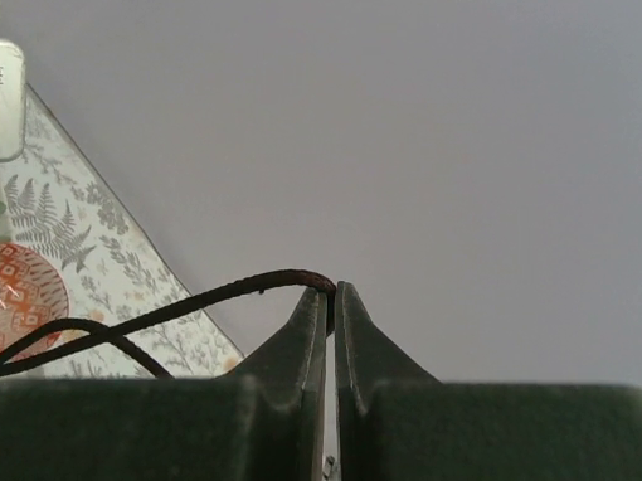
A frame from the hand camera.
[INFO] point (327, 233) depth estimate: 0.670 meters
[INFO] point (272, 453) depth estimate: 0.047 meters
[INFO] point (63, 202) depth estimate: 0.635 meters
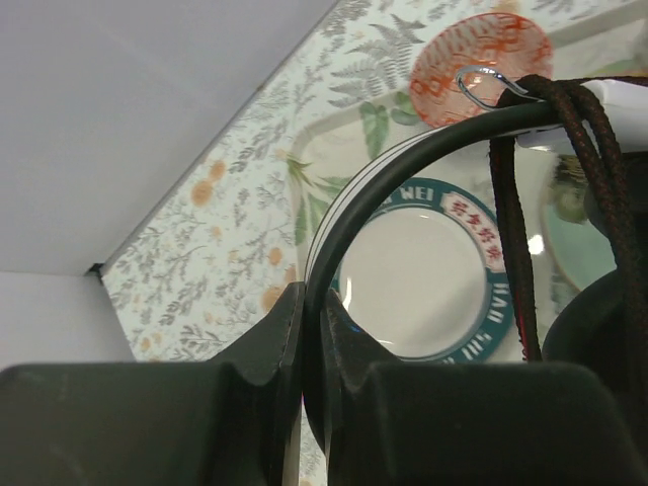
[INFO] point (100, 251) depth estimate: 0.653 meters
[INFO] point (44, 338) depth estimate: 0.543 meters
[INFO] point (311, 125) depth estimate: 0.475 meters
